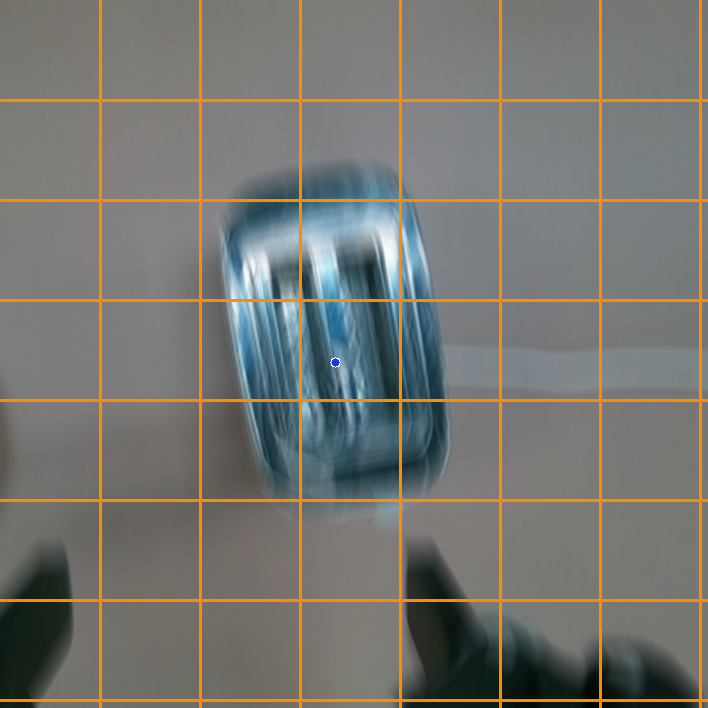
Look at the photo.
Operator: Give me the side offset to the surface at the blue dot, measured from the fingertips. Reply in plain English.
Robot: Best guess: 5.7 cm to the right.
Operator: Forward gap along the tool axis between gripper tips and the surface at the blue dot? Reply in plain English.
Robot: Estimated 26.8 cm.
